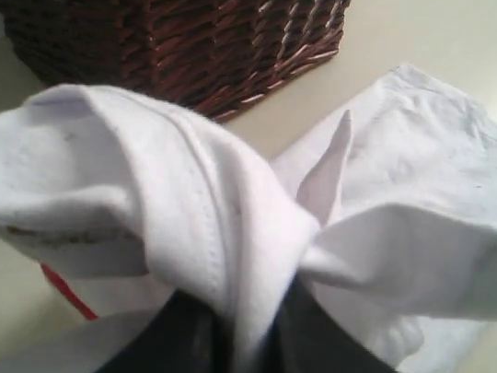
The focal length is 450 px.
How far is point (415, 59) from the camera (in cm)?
49.9
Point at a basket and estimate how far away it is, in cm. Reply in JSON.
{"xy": [205, 36], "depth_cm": 31.8}
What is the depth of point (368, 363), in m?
0.068
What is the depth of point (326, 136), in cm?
40.0
